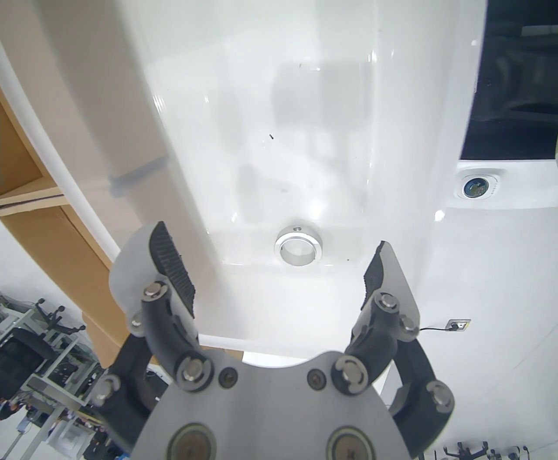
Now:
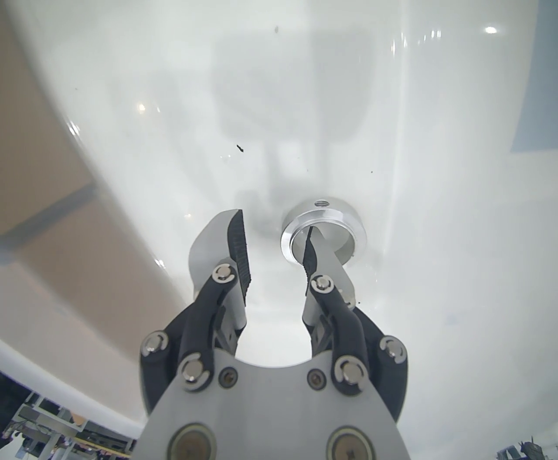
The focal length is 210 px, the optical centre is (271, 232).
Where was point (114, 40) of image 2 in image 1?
[198, 62]
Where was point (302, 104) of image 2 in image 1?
[313, 111]
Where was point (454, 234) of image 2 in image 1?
[418, 207]
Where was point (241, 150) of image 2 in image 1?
[272, 138]
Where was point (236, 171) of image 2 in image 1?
[266, 153]
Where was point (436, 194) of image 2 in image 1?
[403, 176]
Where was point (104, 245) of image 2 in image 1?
[169, 199]
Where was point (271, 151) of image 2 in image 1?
[291, 140]
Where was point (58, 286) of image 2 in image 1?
[144, 219]
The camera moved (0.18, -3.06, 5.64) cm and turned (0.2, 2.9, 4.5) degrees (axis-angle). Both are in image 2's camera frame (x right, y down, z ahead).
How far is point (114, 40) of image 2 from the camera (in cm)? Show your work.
In image 1: (198, 62)
Lens distortion: too large to triangulate
Estimated depth ~ 8.6 cm
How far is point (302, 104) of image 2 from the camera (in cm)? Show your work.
In image 1: (313, 111)
Lens distortion: small
Corrected for the turn = (313, 111) rotated by (-0.2, -2.9, -4.5) degrees = (293, 110)
Parallax in x = 293 - 302 = -9 px, too small to triangulate
Estimated depth ~ 9.4 cm
